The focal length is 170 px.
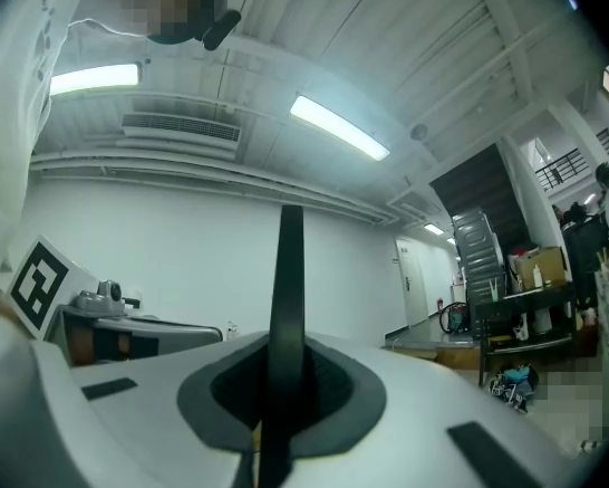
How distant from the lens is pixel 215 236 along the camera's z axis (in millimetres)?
1761

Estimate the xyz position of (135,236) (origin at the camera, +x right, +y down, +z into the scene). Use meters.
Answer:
(-1.809, -0.105, 1.303)

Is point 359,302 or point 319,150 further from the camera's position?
point 359,302

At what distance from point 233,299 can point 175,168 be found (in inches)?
62.73

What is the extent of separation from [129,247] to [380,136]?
3.13 meters

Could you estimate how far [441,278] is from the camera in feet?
15.00

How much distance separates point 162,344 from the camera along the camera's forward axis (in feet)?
0.29

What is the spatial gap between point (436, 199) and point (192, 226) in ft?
13.01

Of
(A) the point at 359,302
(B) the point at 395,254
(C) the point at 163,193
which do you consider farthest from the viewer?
(B) the point at 395,254

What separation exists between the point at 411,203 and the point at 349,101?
232.5 centimetres

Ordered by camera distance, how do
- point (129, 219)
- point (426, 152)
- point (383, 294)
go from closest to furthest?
1. point (129, 219)
2. point (426, 152)
3. point (383, 294)

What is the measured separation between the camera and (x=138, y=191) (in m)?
1.44

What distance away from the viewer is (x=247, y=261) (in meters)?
1.84

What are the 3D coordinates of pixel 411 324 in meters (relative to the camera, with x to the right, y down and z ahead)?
(2.291, 1.663, 3.095)

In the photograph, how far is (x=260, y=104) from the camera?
1.35m

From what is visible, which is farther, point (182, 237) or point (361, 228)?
point (361, 228)

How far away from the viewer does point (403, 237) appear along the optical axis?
154.67 inches

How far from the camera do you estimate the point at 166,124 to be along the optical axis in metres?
1.12

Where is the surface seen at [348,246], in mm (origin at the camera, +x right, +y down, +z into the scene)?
(731, 35, 2772)

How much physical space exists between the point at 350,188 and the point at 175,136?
254.9cm

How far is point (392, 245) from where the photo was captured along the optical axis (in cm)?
354.1

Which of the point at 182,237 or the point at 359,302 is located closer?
the point at 182,237

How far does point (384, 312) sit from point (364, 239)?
1.35 m
